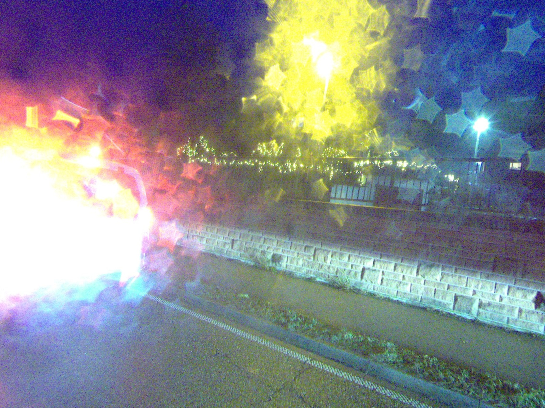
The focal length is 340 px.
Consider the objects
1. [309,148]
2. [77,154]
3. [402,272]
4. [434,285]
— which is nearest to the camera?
[77,154]

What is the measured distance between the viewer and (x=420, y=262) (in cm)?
606

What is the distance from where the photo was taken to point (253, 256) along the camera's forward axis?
826cm

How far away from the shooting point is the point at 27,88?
335cm

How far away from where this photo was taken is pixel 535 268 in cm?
511

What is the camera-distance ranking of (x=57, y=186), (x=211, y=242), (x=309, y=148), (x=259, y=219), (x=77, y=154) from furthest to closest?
(x=309, y=148)
(x=211, y=242)
(x=259, y=219)
(x=77, y=154)
(x=57, y=186)

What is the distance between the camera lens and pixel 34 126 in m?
3.58

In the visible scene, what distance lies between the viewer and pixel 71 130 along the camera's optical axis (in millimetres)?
3855

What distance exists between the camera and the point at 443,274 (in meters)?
5.84

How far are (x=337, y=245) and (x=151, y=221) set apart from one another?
12.9 feet

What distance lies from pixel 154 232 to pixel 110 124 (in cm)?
140

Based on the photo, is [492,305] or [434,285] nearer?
[492,305]

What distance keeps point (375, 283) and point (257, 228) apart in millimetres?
3157

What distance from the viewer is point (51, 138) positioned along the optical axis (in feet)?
12.1

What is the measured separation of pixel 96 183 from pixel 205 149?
58.2ft

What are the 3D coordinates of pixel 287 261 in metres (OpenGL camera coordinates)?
(0.36, -1.29, -7.71)

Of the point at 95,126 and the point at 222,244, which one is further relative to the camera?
the point at 222,244

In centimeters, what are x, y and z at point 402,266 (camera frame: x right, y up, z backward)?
(248, -114, -625)

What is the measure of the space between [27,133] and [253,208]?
5.36 meters

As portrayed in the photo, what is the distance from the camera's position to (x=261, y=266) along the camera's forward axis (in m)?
8.04

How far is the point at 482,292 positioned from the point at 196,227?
7.07 m

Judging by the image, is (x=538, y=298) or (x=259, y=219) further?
(x=259, y=219)

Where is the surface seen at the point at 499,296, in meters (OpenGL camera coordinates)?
(3.75, -1.47, -5.31)
